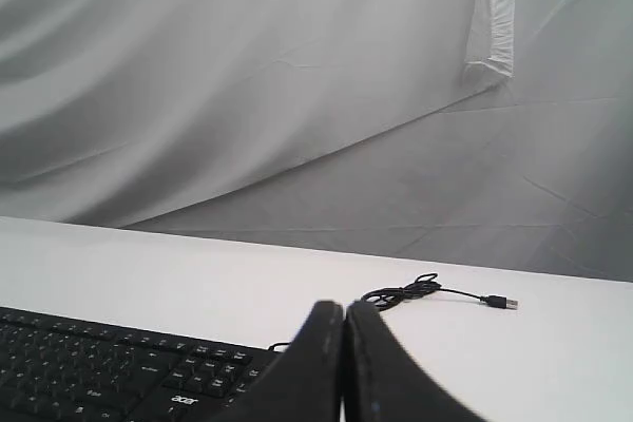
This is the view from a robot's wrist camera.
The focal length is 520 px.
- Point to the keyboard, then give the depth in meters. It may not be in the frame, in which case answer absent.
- (117, 378), 0.440 metres
